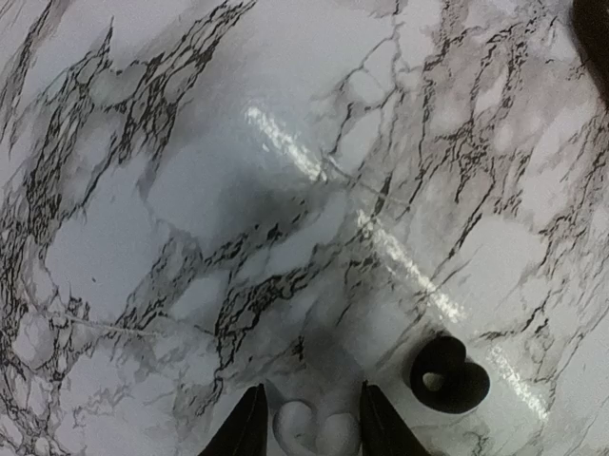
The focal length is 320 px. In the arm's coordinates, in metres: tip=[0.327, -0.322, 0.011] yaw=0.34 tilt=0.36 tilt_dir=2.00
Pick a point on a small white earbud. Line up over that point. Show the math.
Small white earbud: pixel (314, 429)
Spot straight below the gripper: (313, 397)
Gap right in the picture: about 0.000 m
Gap up in the picture: about -0.015 m
Picture right, in the arm's axes = (cos(yaw), sin(yaw)) = (cos(0.34), sin(0.34)) = (0.943, 0.333)
Picture up, in the arm's axes = (-sin(yaw), cos(yaw)) = (-0.333, 0.943)
Move = gap right * picture right + gap up * picture up = 0.000 * (0.943, 0.333) + (-0.015) * (-0.333, 0.943) = (0.005, -0.014) m
New position = tip + move = (0.327, -0.322) + (0.005, -0.014) = (0.332, -0.336) m
Distance to move = sqrt(0.005^2 + (-0.014)^2) = 0.015 m
Already lined up (within 0.02 m)? 0.015 < 0.02, so yes
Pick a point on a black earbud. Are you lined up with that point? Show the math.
Black earbud: pixel (449, 375)
Spot straight below the gripper: (313, 397)
Gap right in the picture: about 0.043 m
Gap up in the picture: about 0.009 m
Picture right, in the arm's axes = (cos(yaw), sin(yaw)) = (cos(0.34), sin(0.34)) = (0.943, 0.333)
Picture up, in the arm's axes = (-sin(yaw), cos(yaw)) = (-0.333, 0.943)
Move = gap right * picture right + gap up * picture up = 0.043 * (0.943, 0.333) + 0.009 * (-0.333, 0.943) = (0.038, 0.023) m
New position = tip + move = (0.327, -0.322) + (0.038, 0.023) = (0.365, -0.299) m
Distance to move = sqrt(0.038^2 + 0.023^2) = 0.044 m
Lined up (within 0.02 m)? 0.044 >= 0.02, so no
